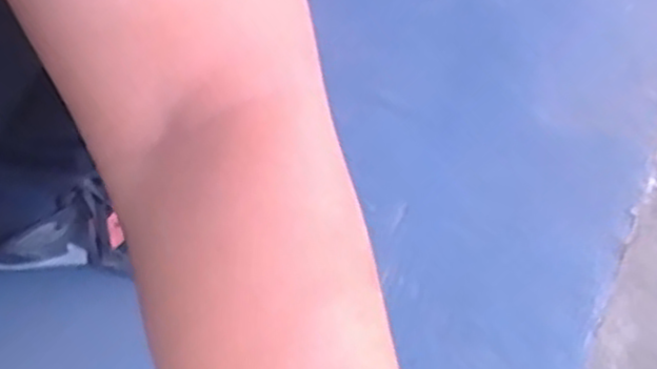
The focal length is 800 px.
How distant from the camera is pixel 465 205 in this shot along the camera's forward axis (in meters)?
0.75

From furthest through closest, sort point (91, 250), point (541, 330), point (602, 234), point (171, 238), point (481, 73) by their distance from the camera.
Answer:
1. point (481, 73)
2. point (602, 234)
3. point (541, 330)
4. point (91, 250)
5. point (171, 238)

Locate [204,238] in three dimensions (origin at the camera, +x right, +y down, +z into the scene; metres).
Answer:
(-0.044, 0.019, 0.281)

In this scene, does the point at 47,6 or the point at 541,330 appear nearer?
the point at 47,6

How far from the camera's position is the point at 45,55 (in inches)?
11.27

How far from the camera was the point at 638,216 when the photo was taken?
2.464 ft

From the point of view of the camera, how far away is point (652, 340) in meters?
0.66

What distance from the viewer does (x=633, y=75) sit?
0.89m

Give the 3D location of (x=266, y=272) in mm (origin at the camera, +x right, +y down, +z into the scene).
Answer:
(-21, 30, 270)

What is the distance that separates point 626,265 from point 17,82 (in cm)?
51.1

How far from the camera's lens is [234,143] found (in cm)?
27.8

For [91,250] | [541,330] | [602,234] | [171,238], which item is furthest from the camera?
[602,234]

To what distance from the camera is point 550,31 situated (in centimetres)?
92.6

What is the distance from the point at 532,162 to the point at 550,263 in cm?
12.4

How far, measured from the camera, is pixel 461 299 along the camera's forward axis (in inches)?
26.89

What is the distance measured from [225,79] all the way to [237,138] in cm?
2.0

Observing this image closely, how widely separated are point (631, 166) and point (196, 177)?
0.60 metres

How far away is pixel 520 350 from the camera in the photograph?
2.118ft

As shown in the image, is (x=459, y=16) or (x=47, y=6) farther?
(x=459, y=16)

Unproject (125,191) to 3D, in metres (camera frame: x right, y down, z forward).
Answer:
(-0.077, 0.003, 0.298)

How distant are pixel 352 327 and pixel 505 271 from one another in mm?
446

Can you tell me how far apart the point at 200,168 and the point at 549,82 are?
65.4 cm

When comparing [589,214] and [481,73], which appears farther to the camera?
[481,73]
